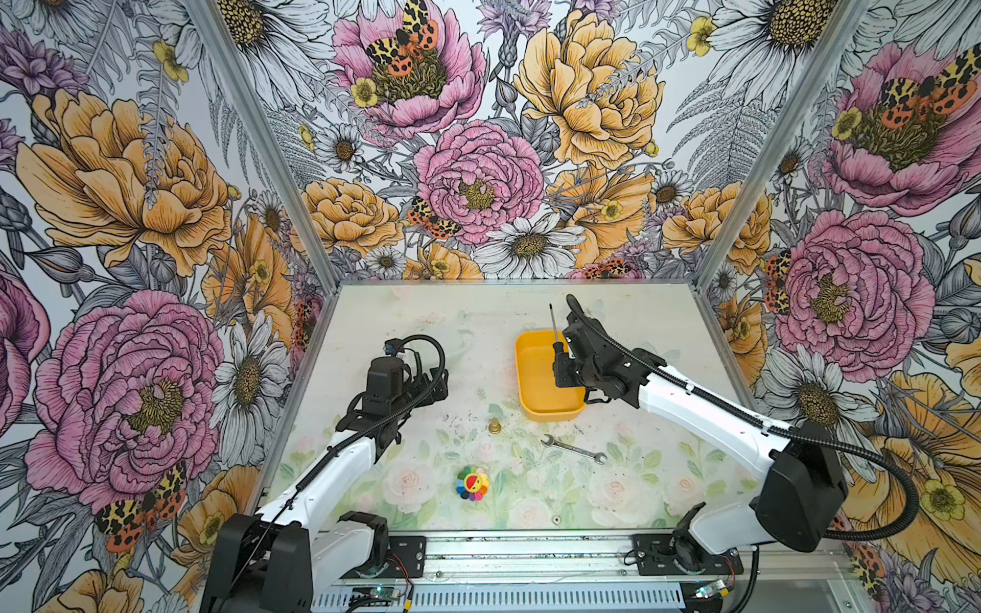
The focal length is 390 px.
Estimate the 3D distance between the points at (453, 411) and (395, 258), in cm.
53.6
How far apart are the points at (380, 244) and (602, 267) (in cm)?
69.8
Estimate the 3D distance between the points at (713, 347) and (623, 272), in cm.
35.2
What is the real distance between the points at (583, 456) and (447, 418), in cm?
33.4
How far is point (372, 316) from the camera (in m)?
1.16
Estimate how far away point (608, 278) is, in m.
1.29
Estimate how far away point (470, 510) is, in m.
0.81
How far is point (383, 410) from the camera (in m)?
0.66
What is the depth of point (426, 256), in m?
1.21
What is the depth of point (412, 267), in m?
1.25
